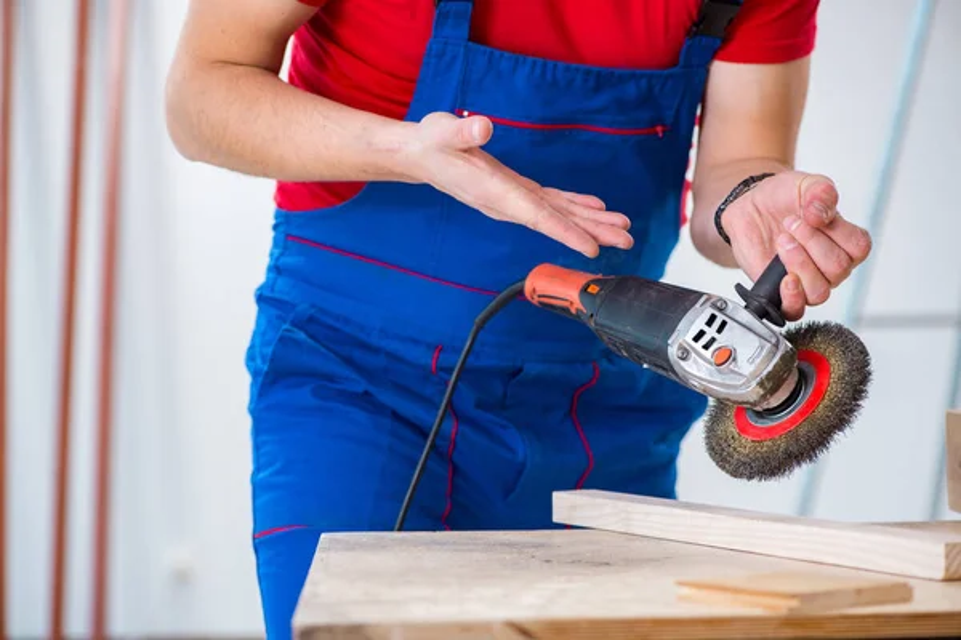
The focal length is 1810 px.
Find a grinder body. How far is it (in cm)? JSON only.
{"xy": [675, 332], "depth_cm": 168.5}
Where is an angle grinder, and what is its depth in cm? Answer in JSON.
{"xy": [713, 362], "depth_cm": 165.8}
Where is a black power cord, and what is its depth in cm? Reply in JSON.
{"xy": [452, 386], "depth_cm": 188.6}
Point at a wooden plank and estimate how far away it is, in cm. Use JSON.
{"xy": [795, 591], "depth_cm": 134.6}
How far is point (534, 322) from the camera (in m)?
2.020
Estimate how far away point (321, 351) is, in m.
1.939
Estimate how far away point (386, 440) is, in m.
1.896
